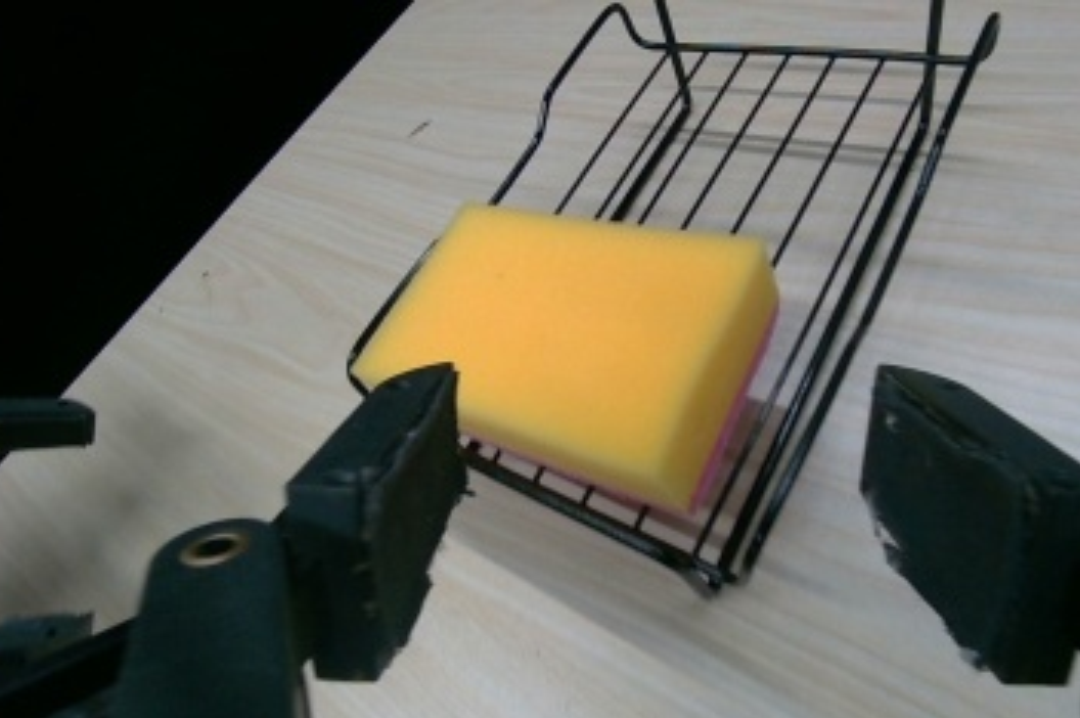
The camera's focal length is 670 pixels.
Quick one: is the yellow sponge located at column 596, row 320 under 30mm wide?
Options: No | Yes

No

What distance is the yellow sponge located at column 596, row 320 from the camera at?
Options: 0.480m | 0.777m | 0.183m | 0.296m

0.183m

